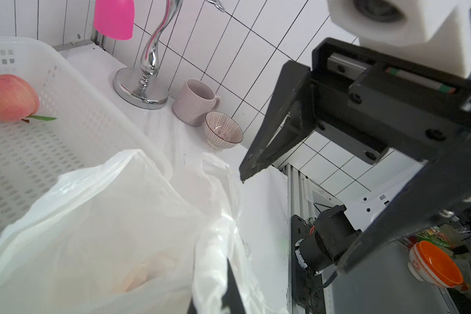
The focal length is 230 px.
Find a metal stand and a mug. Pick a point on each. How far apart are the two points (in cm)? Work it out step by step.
Metal stand: pixel (138, 87), depth ~ 59.5 cm
Mug: pixel (196, 100), depth ~ 58.2 cm
Offset in the image plane ~ 15.8 cm
Depth offset = 59.5 - 58.2 = 1.3 cm
Total distance = sqrt(offset in the image plane**2 + depth offset**2) = sqrt(15.8**2 + 1.3**2) = 15.9 cm
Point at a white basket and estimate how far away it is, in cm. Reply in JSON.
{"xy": [39, 149], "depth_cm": 37.0}
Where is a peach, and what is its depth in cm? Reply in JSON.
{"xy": [10, 99], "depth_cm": 34.6}
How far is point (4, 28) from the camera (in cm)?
45.6
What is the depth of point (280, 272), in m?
0.439
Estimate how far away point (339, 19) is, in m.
0.098
